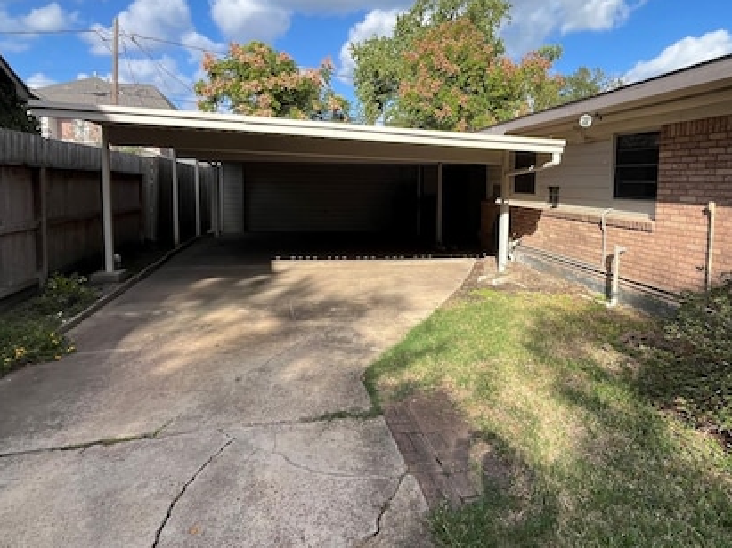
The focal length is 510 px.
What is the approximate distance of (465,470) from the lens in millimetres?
2954

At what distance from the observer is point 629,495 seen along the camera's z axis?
2.63m

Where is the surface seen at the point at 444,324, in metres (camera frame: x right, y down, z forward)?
(0.89, 0.54, 5.75)

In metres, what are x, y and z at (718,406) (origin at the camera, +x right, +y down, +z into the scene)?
(2.25, 0.83, 3.22)

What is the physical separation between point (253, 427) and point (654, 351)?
3403 mm

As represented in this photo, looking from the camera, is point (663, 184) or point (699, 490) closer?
point (699, 490)

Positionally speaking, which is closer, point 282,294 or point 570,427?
point 570,427

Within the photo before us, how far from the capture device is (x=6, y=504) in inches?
110

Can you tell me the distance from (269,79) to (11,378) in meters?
18.2

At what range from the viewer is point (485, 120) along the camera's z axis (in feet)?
64.6

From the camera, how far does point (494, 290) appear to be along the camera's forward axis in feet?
24.6

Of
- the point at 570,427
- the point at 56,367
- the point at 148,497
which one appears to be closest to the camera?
the point at 148,497

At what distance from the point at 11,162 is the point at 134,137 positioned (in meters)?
2.32

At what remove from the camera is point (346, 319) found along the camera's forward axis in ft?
20.7

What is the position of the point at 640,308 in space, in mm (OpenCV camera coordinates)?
(3447, 416, 6262)

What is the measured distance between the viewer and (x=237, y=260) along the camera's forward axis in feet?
35.6

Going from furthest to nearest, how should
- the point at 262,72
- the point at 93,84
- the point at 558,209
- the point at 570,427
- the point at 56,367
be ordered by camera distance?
the point at 93,84
the point at 262,72
the point at 558,209
the point at 56,367
the point at 570,427

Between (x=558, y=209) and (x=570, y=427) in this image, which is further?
(x=558, y=209)

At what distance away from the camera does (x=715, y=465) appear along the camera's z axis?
288cm

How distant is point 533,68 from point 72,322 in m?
20.4

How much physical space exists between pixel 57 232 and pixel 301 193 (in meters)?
9.33

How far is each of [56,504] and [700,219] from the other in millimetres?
5987

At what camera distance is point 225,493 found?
2831 millimetres
